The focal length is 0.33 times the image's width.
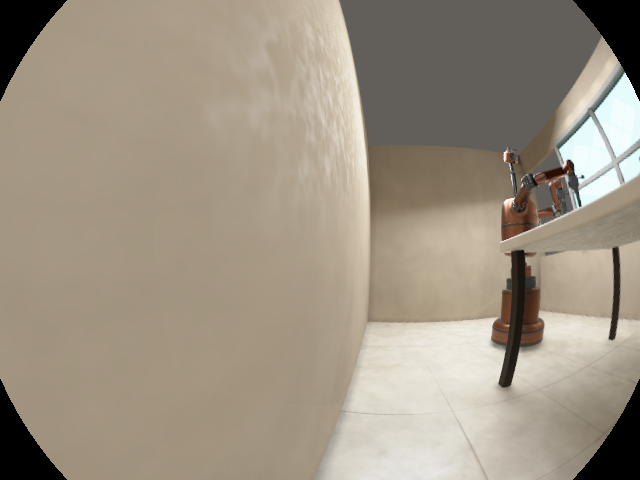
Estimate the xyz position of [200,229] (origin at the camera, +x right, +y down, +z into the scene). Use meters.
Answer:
(-0.068, -0.006, 0.105)

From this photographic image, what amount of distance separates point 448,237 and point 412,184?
937mm

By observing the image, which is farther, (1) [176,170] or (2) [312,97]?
(2) [312,97]

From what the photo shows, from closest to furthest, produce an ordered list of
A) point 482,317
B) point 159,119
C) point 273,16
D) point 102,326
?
point 102,326
point 159,119
point 273,16
point 482,317

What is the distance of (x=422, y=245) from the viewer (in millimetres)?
2646

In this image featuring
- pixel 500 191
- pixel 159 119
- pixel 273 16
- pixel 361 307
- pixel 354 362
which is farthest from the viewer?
pixel 500 191

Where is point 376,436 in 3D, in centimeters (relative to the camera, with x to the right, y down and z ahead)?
(19.6, 68.1, 48.2)

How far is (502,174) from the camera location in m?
2.428

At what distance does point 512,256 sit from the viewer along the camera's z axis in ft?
2.372

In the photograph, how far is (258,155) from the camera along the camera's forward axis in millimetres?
162

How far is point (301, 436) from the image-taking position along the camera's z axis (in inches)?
9.40

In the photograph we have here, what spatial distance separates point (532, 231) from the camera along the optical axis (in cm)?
54.0

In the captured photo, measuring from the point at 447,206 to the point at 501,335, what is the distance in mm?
2020

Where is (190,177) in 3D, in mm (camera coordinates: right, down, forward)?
(-70, -34, 96)

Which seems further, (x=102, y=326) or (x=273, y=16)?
(x=273, y=16)

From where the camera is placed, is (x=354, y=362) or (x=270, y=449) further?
(x=354, y=362)

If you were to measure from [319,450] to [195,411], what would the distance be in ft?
1.693

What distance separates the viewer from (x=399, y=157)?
9.730 ft

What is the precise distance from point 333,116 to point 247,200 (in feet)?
1.425

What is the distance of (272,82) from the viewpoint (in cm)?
17.1

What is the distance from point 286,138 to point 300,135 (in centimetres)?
5.0

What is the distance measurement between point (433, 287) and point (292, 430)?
2799 millimetres

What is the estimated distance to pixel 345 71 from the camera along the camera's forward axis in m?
0.789
